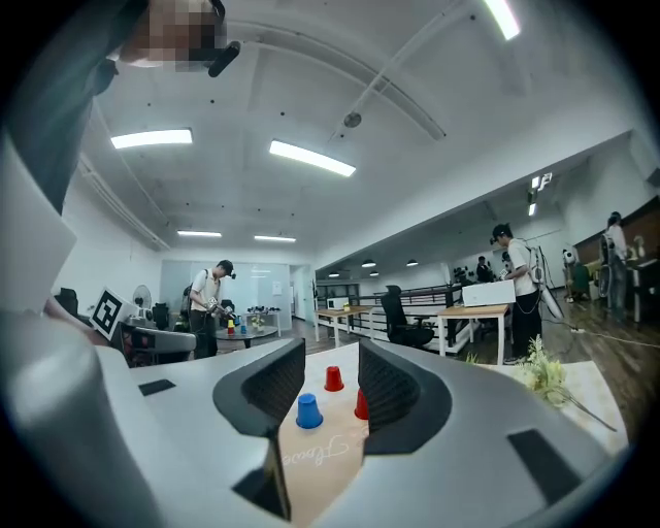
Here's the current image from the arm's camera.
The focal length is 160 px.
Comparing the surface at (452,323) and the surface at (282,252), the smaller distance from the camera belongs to the surface at (452,323).
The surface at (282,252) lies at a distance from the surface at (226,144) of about 3.88 m.
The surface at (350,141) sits 2.38 m from the camera.
